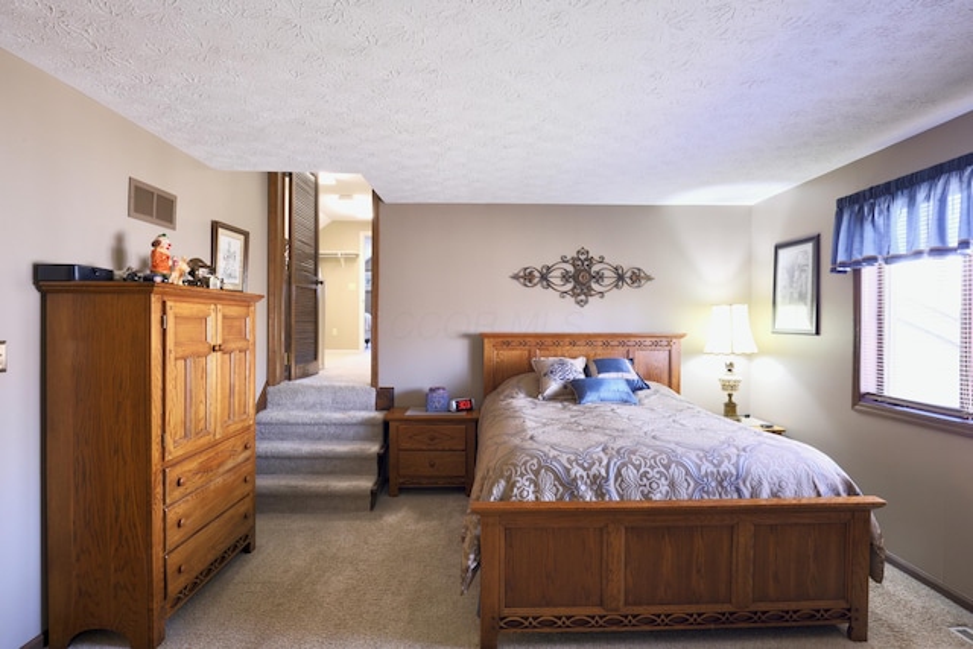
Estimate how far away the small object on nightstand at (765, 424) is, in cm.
365.4
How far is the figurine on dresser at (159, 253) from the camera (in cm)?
223.6
